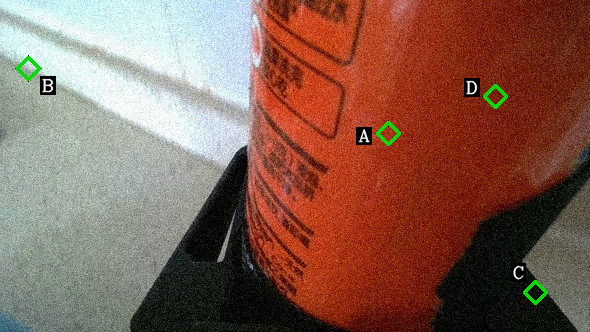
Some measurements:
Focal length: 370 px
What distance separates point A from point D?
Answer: Approx. 0.5 inches
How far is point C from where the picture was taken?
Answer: Approx. 3.1 inches
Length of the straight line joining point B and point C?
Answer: Approx. 15.5 inches
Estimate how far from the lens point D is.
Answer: Approx. 1.6 inches
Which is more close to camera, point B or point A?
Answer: Point A
